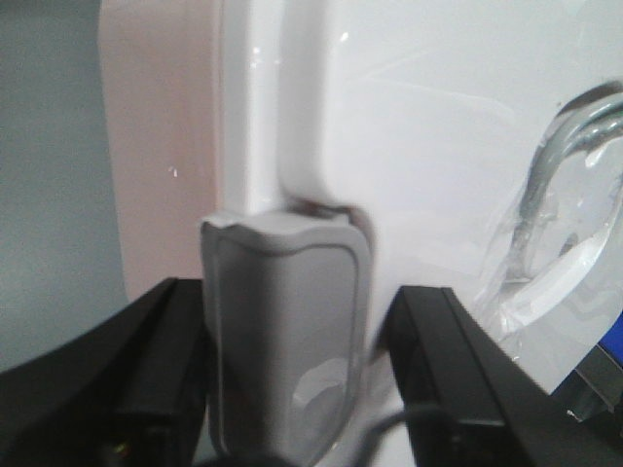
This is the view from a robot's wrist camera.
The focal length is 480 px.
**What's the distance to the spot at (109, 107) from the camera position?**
Roughly 13.9 cm

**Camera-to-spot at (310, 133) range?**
Roughly 8.5 cm

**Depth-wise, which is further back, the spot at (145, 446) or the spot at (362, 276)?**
The spot at (362, 276)

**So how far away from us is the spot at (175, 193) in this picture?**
Roughly 11.9 cm

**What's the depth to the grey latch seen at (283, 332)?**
Roughly 9.0 cm

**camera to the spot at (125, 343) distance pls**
Roughly 8.3 cm

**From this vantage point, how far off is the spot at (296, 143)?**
Roughly 8.7 cm

